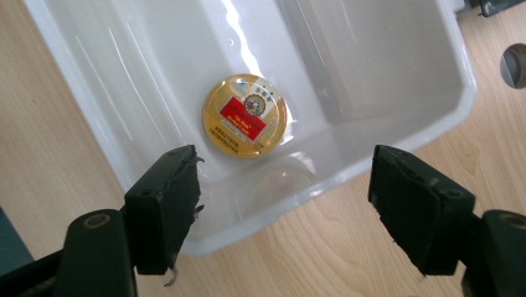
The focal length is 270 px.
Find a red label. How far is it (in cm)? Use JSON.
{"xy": [245, 115], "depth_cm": 21.8}
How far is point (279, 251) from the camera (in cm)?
25.8
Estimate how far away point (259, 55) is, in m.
0.246
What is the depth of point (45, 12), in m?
0.105
